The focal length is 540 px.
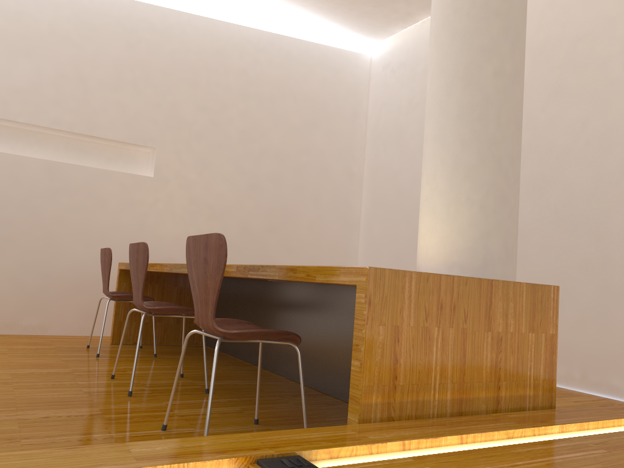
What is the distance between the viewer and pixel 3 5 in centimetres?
420

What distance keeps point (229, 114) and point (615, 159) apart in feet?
10.7

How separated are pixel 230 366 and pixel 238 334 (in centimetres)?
184

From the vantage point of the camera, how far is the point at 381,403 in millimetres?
1357

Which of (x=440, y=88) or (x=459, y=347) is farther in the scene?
(x=440, y=88)

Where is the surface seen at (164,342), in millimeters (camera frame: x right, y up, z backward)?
(-1148, -841, -4199)

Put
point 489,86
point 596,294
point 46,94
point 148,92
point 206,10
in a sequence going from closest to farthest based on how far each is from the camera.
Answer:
1. point 489,86
2. point 596,294
3. point 46,94
4. point 148,92
5. point 206,10

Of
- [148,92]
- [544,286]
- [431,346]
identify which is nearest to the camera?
[431,346]

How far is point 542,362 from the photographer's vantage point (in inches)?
65.9

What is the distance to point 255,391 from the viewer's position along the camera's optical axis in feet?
8.89

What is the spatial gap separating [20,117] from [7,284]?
1.30 metres

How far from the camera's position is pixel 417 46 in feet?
17.4

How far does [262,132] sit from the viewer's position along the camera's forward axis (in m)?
5.28

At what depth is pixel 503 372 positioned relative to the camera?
5.20 feet

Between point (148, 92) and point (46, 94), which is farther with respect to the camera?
point (148, 92)

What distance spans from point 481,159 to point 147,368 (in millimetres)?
2169

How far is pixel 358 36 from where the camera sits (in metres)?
5.80

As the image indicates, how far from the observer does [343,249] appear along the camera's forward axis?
570 cm

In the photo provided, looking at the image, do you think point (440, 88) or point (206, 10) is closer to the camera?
point (440, 88)

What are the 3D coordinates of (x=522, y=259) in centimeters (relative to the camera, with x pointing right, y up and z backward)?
(155, -19, -398)

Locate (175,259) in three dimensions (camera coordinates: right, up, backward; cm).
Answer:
(-121, -22, -479)

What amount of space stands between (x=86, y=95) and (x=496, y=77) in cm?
348

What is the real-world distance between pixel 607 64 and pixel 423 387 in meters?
3.11
